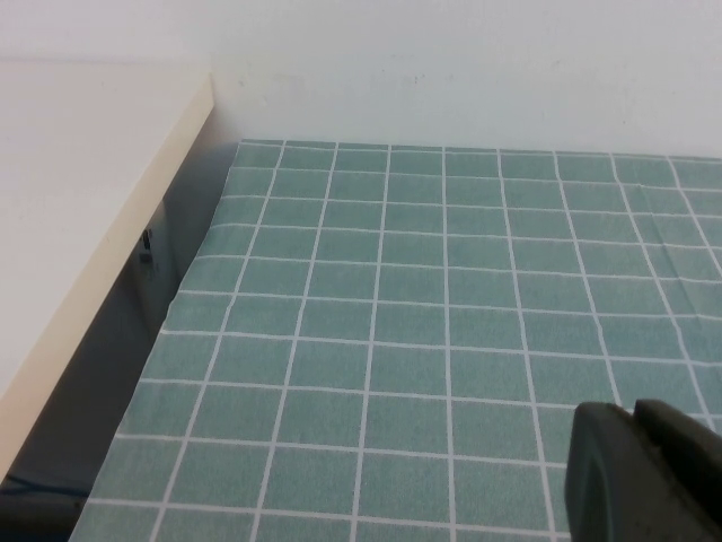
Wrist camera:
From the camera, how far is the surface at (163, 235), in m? The camera is separated from the surface at (163, 235) by 0.602 m.
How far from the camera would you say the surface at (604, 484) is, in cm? The surface at (604, 484) has a depth from the camera of 9.1 cm.
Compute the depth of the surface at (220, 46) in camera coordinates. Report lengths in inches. The surface at (220, 46) lies at roughly 22.7 in from the camera.
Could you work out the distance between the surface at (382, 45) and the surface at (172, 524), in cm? The straight-line distance between the surface at (382, 45) and the surface at (172, 524) is 40.1 cm.
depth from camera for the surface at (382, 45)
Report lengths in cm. From the viewpoint of this photo, the surface at (382, 45) is 56.4 cm away.
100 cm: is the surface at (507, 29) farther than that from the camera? No.
